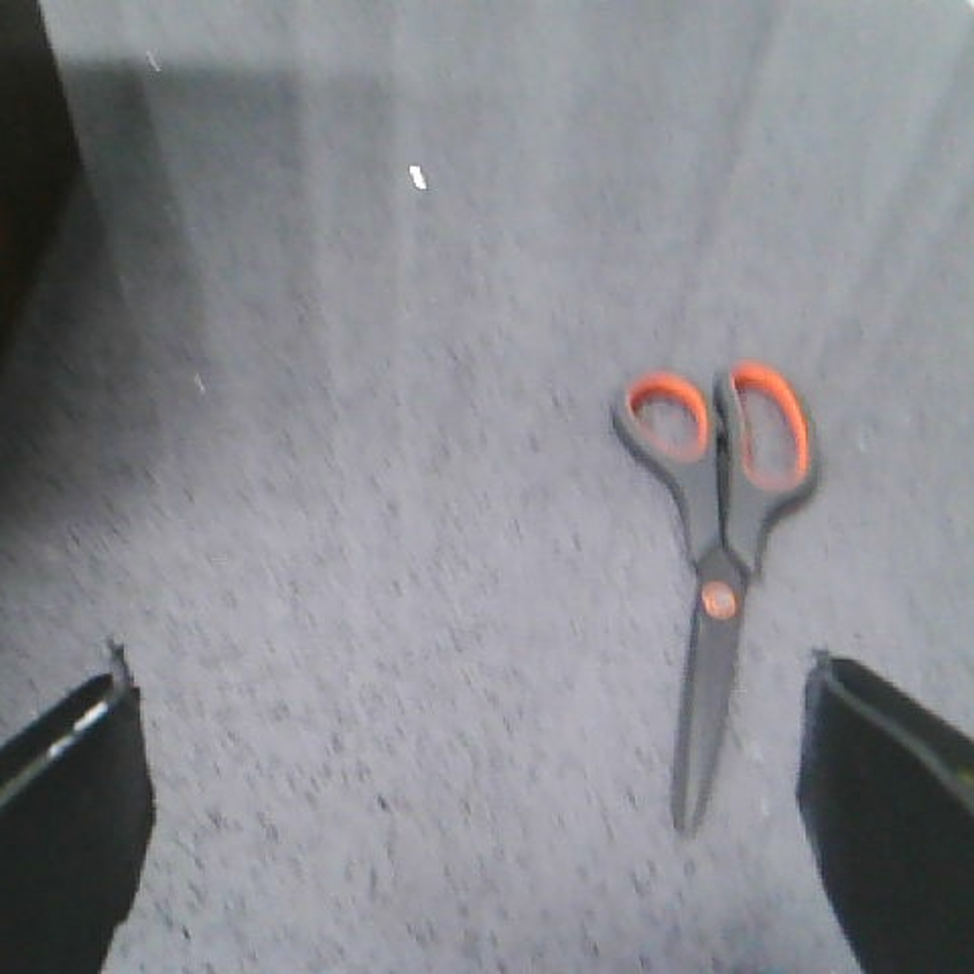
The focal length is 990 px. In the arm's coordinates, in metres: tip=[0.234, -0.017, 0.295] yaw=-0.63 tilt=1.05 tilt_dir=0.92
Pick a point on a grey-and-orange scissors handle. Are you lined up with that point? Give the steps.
Grey-and-orange scissors handle: at (688, 467)
Going straight down, the gripper lands: below the image
Gap right in the image ~ 0.086 m
Gap up in the image ~ 0.185 m
Image right, in the arm's axes = (cos(yaw), sin(yaw)) = (cos(-0.63), sin(-0.63)) = (0.808, -0.589)
Image up, in the arm's axes = (-sin(yaw), cos(yaw)) = (0.589, 0.808)
Move = gap right * image right + gap up * image up = 0.086 * (0.808, -0.589) + 0.185 * (0.589, 0.808) = (0.178, 0.099) m
New position = tip + move = (0.234, -0.017) + (0.178, 0.099) = (0.412, 0.082) m
Distance to move = sqrt(0.178**2 + 0.099**2) = 0.204 m
Lined up (within 0.02 m)? 0.204 >= 0.02, so no
